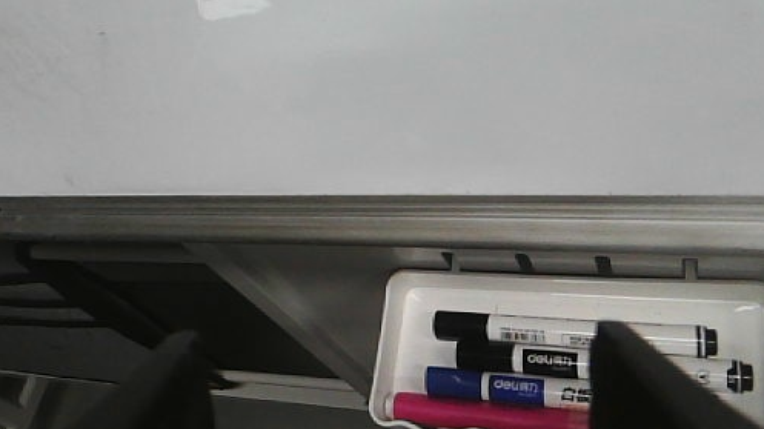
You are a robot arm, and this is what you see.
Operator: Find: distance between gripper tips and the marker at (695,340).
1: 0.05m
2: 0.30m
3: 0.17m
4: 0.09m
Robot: 2
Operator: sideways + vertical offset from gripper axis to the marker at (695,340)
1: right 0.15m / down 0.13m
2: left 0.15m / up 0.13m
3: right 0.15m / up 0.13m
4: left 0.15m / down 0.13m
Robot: 1
